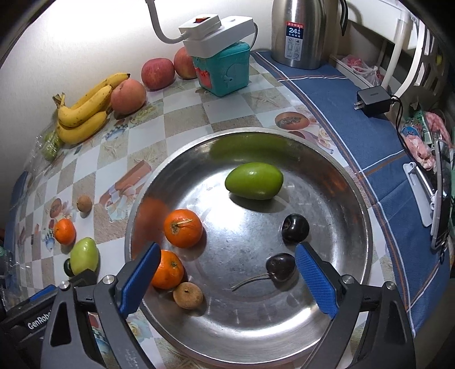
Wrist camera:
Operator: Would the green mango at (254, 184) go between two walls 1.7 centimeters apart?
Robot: No.
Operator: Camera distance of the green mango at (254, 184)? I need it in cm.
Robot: 15.6 centimeters.
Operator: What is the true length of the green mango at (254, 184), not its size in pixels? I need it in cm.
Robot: 5.4 centimeters.
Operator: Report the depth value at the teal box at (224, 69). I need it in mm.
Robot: 211 millimeters.
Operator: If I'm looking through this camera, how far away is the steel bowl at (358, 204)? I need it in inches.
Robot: 5.2 inches.
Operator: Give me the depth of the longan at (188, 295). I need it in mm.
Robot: 129 millimeters.
